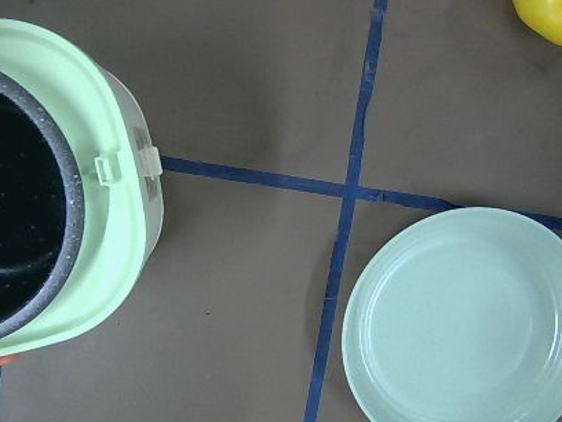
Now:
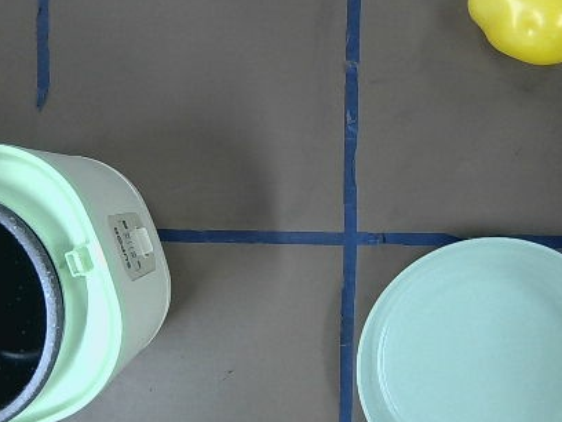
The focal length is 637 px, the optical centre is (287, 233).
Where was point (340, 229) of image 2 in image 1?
[342, 181]
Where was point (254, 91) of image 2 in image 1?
[274, 23]
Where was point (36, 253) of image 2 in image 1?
[63, 152]
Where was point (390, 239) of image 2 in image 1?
[390, 197]
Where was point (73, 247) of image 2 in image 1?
[101, 153]
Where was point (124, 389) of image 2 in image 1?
hidden
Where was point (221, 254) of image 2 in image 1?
[214, 190]
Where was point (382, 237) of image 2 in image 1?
[382, 195]
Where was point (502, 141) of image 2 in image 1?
[510, 115]
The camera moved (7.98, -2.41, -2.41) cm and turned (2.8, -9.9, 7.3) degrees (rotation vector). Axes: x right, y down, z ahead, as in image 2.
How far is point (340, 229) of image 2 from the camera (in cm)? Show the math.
Match in image 1: (342, 181)
Lens distortion: small
With the camera's turn undone = (342, 181) rotated by (-2.8, 9.9, -7.3) degrees = (450, 197)
Shift in x = 450 - 340 = 110 px
Pixels from centre = 450 - 287 = 163 px
Depth = (focal length * move right - pixels from centre * move ahead) / shift = (637 * 7.98 - 163 * (-2.41)) / 110 = (5083.26 - (-392.83)) / 110 = 5476.09 / 110 = 49.8 cm
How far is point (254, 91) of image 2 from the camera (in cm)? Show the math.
Match in image 1: (274, 23)
Lens distortion: small
With the camera's turn undone = (274, 23) rotated by (-2.8, 9.9, -7.3) degrees = (359, 52)
Shift in x = 359 - 254 = 105 px
Pixels from centre = 359 - 287 = 72 px
Depth = (focal length * move right - pixels from centre * move ahead) / shift = (637 * 7.98 - 72 * (-2.41)) / 105 = (5083.26 - (-173.52)) / 105 = 5256.78 / 105 = 50.1 cm
